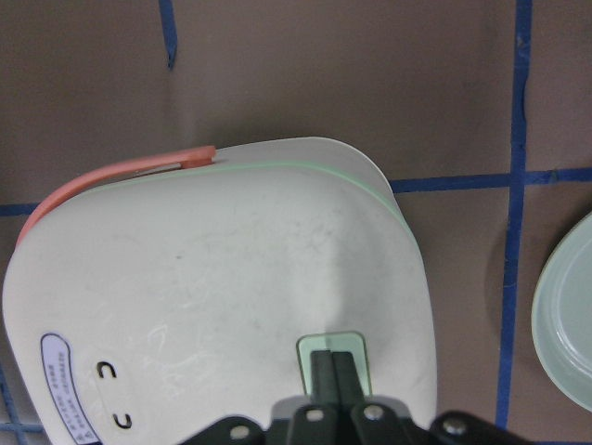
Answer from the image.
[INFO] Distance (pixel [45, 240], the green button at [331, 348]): 119 mm
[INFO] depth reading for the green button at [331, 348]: 160 mm
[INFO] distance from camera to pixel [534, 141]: 297 mm
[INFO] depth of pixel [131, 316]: 168 mm
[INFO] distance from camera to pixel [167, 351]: 170 mm
